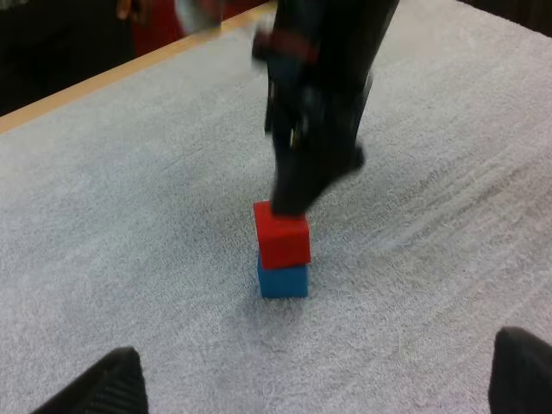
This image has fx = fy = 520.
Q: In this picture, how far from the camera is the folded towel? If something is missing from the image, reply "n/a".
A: n/a
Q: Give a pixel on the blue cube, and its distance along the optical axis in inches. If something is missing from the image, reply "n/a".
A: <284, 280>, 16.5 inches
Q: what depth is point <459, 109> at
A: 23.3 inches
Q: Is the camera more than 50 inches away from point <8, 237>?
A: no
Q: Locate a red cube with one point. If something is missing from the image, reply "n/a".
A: <282, 235>
